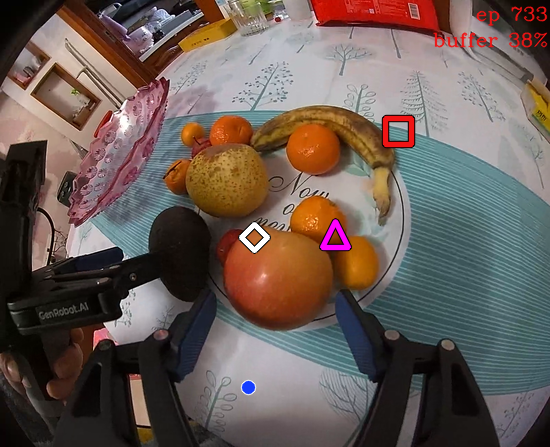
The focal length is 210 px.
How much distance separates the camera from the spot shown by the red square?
167 mm.

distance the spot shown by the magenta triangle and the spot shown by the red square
The distance is about 141 mm.

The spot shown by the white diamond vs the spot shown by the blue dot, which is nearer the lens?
The spot shown by the white diamond, I think.

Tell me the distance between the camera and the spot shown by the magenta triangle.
About 133 mm from the camera.

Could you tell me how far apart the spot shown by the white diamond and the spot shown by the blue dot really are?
Around 136 mm.

